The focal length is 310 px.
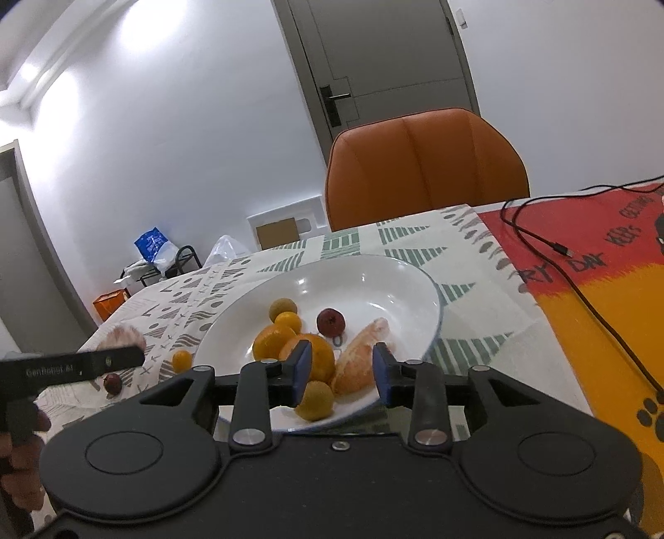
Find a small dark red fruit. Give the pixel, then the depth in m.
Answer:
(331, 321), 0.257 m

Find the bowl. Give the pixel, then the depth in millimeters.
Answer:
(423,286), 240 millimeters

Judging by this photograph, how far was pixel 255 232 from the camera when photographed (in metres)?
1.765

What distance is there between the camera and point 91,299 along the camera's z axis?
2151 mm

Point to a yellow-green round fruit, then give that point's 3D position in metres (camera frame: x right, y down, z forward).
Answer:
(316,401), at (-0.015, 0.081, 0.184)

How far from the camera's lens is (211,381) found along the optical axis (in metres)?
0.080

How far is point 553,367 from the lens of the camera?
0.154 metres

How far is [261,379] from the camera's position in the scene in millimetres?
82

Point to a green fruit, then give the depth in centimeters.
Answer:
(283, 309), 29.3 centimeters

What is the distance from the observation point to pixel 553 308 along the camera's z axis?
0.219 metres

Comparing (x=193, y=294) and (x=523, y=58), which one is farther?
(x=523, y=58)

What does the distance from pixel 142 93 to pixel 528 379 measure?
222.7 cm

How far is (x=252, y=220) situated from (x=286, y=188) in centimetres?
27.6

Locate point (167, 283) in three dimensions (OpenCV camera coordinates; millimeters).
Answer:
(-351, 19, 556)

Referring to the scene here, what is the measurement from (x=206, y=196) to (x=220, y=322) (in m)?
1.696

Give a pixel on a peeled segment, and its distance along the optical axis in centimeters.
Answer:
[359, 367], 20.1 centimeters

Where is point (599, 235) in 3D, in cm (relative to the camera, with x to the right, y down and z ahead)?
(32.0, -4.8, 28.1)

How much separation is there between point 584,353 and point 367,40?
1.676 meters

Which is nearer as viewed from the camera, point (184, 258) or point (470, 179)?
point (470, 179)

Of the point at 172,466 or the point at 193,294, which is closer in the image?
the point at 172,466

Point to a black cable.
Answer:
(552, 245)

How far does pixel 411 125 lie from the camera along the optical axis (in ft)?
2.260

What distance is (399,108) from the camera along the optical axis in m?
1.433
